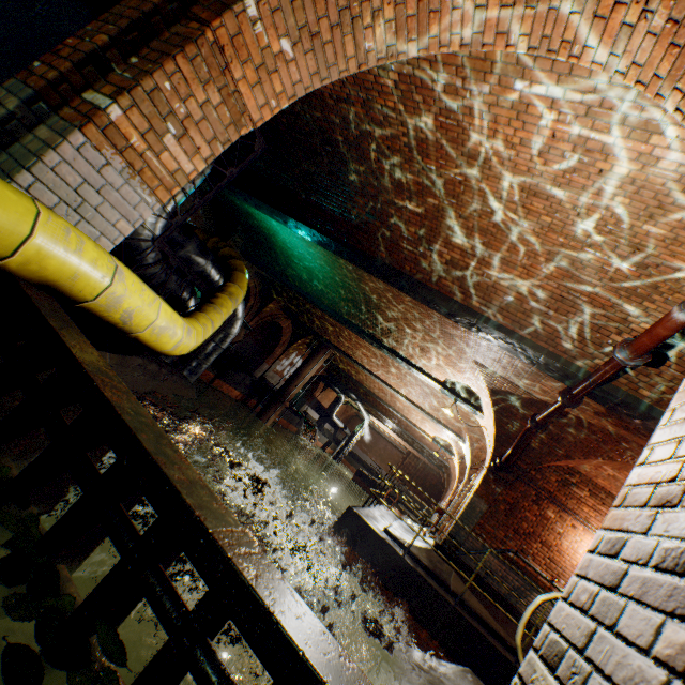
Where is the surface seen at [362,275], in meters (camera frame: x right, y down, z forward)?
(0.54, -1.82, 9.34)

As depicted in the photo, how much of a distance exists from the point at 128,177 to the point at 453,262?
5105mm

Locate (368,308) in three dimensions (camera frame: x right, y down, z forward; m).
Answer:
(0.86, -1.10, 11.21)

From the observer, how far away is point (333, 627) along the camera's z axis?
8.48 ft

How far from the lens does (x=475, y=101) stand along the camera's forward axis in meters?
3.69

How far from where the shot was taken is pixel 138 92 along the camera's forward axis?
2.14m

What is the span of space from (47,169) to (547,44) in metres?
3.38

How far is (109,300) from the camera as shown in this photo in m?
2.29

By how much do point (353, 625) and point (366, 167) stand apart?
6.21m

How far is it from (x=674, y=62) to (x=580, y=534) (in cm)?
1018

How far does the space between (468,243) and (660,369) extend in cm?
323

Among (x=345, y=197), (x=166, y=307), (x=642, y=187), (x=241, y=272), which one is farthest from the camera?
(x=345, y=197)

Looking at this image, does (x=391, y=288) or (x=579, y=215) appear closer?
(x=579, y=215)

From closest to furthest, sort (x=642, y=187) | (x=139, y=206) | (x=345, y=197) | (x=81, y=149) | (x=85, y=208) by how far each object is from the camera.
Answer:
(x=81, y=149) → (x=85, y=208) → (x=139, y=206) → (x=642, y=187) → (x=345, y=197)

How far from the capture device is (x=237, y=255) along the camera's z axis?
664 cm

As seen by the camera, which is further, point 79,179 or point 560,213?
point 560,213

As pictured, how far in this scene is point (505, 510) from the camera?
362 inches

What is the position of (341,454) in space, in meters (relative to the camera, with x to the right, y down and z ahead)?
(-0.05, 11.49, 35.19)

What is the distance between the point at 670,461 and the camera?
111 cm

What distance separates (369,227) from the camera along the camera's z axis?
7.02m

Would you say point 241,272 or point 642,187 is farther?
point 241,272

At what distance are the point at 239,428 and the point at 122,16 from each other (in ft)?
69.4

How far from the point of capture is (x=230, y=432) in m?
21.2
